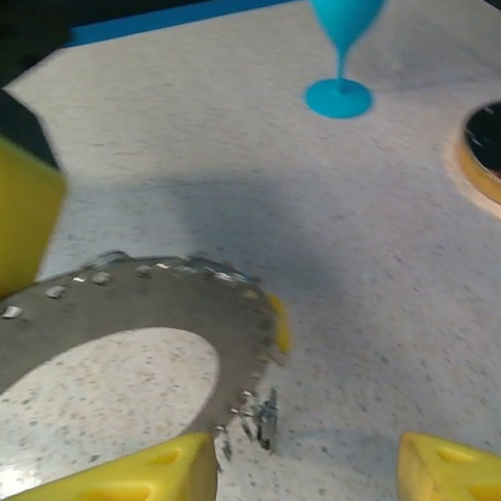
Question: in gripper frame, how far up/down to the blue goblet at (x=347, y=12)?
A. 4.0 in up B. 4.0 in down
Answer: A

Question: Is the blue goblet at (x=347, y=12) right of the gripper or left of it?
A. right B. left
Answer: A

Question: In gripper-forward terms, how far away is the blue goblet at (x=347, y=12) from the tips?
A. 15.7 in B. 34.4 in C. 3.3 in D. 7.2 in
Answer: A

